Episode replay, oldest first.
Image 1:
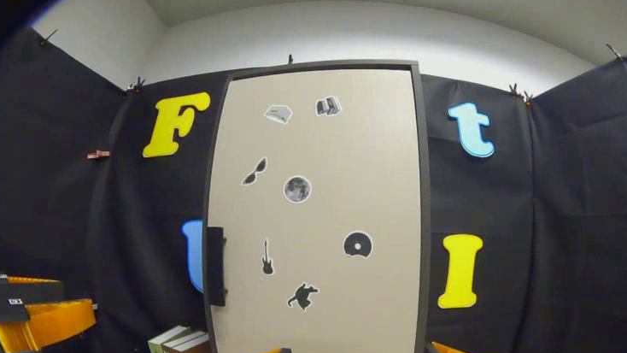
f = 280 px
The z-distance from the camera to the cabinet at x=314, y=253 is 39 centimeters.
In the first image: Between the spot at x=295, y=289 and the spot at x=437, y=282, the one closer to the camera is the spot at x=295, y=289.
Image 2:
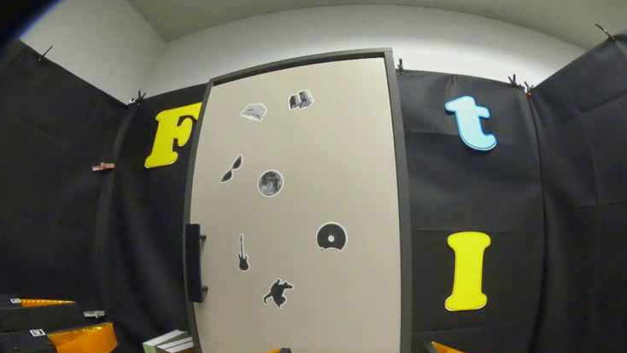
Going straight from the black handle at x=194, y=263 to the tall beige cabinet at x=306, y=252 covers 19 centimeters.
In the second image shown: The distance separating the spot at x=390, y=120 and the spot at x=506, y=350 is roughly 103 centimeters.
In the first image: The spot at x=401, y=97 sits 45 centimeters from the camera.
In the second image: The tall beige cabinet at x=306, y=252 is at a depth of 39 centimeters.
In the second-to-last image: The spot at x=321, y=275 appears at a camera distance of 38 centimeters.
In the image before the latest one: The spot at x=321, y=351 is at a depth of 34 centimeters.
